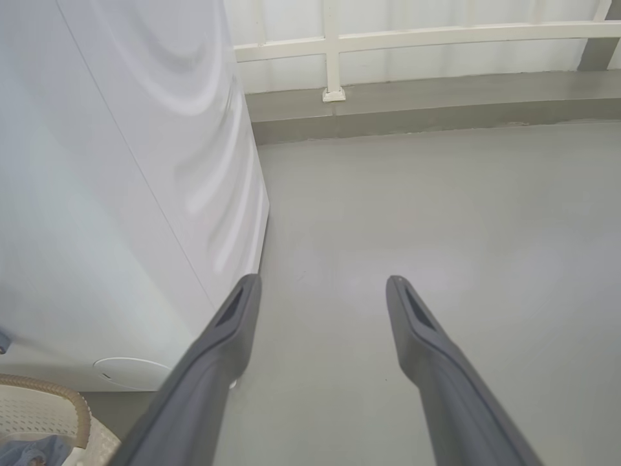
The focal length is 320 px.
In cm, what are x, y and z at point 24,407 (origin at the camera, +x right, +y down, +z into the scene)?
(-36.8, 22.3, 38.5)

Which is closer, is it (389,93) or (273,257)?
(273,257)

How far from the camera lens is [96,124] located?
211mm

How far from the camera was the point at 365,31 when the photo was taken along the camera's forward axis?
0.98m

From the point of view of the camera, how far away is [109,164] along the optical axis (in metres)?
0.22

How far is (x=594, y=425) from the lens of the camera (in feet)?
1.12

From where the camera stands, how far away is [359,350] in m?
0.47

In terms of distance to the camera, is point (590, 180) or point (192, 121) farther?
point (590, 180)

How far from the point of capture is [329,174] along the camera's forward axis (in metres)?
0.87

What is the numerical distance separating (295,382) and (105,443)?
0.23 m

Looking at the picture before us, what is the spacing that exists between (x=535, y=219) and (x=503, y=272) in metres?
0.18

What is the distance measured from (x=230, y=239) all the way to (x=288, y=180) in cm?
44.8

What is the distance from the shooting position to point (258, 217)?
64.2 cm

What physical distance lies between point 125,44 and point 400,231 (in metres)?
0.54

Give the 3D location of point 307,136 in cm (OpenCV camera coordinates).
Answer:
(-0.7, -30.1, 103.2)

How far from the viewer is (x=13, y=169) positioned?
0.638 feet

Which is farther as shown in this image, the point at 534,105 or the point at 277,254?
the point at 534,105

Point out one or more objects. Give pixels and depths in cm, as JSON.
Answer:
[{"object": "white railing", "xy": [450, 35], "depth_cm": 94.9}]
